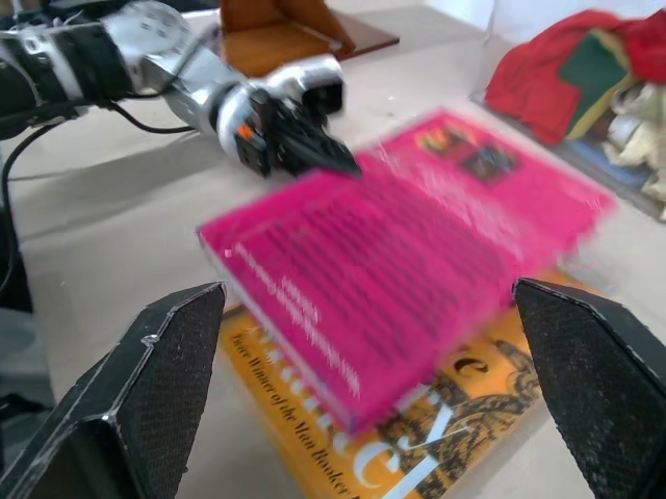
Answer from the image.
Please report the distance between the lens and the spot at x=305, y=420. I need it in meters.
0.229

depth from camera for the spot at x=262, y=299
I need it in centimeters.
21.6

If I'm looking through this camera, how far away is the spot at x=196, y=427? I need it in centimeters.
8.4

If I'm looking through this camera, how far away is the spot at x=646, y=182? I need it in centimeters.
41.4

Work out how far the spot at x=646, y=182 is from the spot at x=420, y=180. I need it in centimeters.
29.3

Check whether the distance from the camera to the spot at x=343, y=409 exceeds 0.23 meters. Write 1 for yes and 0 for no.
0

